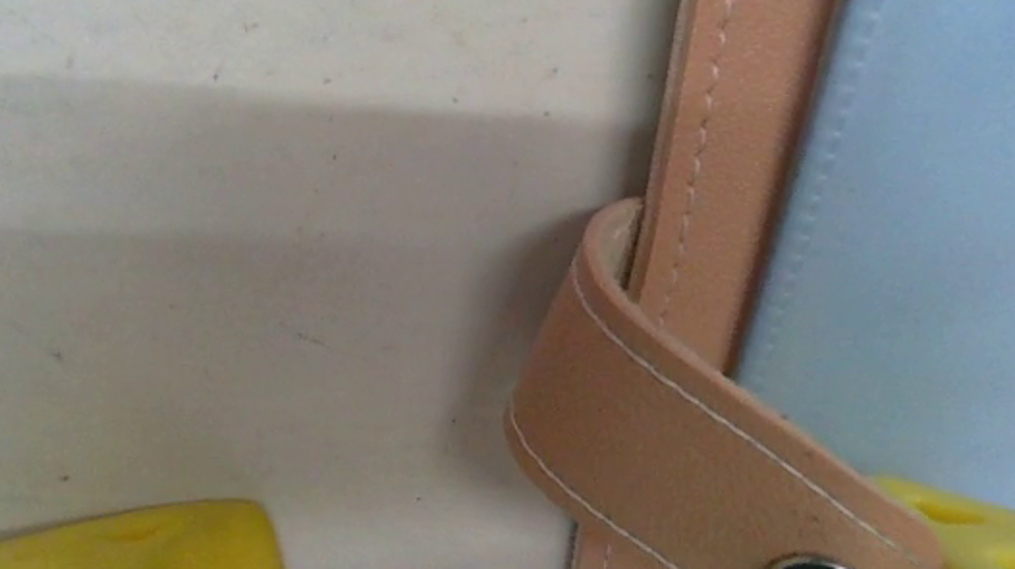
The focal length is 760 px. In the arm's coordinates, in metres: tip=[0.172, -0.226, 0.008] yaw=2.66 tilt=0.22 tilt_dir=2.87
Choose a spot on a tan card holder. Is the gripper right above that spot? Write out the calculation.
Tan card holder: pixel (695, 490)
Spot straight below the gripper: (534, 516)
Gap right in the image ≈ 0.009 m
Gap up in the image ≈ 0.024 m
Image right, in the arm's axes = (cos(yaw), sin(yaw)) = (cos(2.66), sin(2.66)) = (-0.886, 0.463)
Image up, in the arm's axes = (-sin(yaw), cos(yaw)) = (-0.463, -0.886)
Move = gap right × image right + gap up × image up = 0.009 × (-0.886, 0.463) + 0.024 × (-0.463, -0.886) = (-0.019, -0.017) m
Goal = tip + move = (0.172, -0.226) + (-0.019, -0.017) = (0.153, -0.243) m
Length of the move = √((-0.019)² + (-0.017)²) = 0.025 m
Lined up (within 0.02 m)? 0.025 ≥ 0.02, so no
